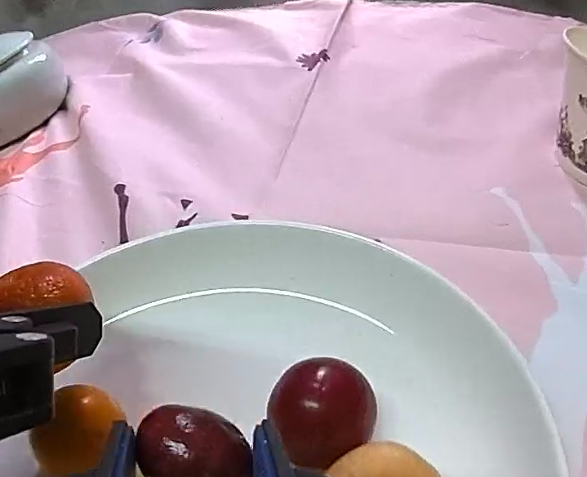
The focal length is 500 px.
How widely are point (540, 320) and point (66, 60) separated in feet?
1.82

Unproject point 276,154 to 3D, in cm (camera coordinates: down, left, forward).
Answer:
(-5.6, 1.0, 33.4)

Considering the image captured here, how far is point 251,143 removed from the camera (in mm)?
347

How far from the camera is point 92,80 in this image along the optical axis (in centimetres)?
46.8

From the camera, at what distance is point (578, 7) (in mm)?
811

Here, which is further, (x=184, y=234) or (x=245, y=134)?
(x=245, y=134)

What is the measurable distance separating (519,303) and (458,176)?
0.10 meters

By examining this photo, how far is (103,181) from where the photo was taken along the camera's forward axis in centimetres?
32.7

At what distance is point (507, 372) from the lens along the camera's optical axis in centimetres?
16.8

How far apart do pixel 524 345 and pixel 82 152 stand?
338 millimetres

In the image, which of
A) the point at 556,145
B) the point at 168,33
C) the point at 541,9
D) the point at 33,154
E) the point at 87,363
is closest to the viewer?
the point at 87,363

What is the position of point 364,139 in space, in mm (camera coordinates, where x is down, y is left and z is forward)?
(-67, -49, 334)

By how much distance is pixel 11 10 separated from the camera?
1.07 meters

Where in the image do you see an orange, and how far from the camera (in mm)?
(73, 429), 161 mm

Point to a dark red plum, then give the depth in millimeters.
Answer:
(195,455), 105 millimeters

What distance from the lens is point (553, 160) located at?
0.973 feet

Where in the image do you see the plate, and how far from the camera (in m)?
(449,332), 0.190 m

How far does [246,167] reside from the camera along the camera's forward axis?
1.075ft

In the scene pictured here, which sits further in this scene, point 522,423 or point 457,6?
point 457,6

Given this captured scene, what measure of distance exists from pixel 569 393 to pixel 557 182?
0.470 feet
